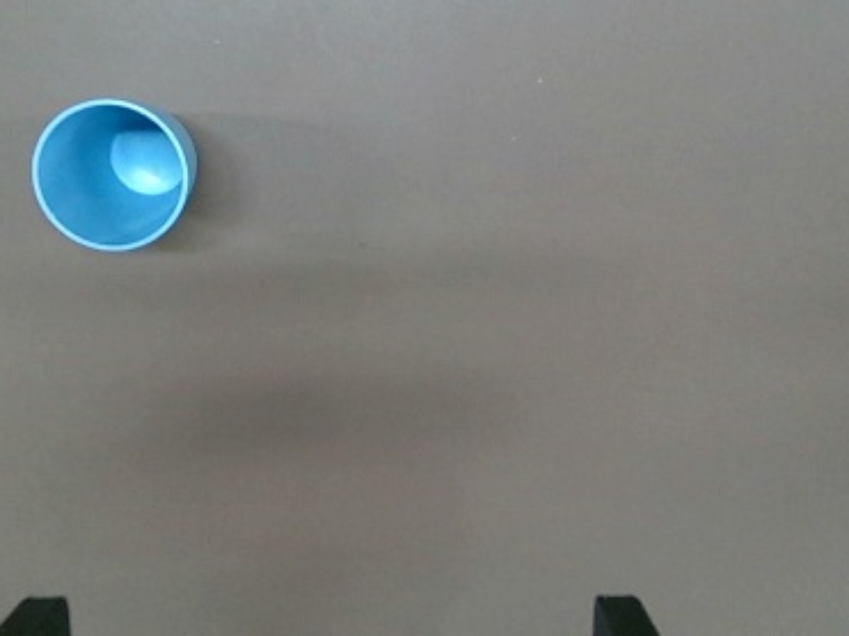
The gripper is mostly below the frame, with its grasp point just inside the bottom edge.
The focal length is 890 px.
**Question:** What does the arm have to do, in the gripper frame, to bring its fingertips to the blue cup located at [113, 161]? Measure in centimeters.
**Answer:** Left by 16.2cm, up by 10.1cm and forward by 39.4cm

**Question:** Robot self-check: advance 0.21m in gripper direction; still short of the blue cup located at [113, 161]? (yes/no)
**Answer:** Yes

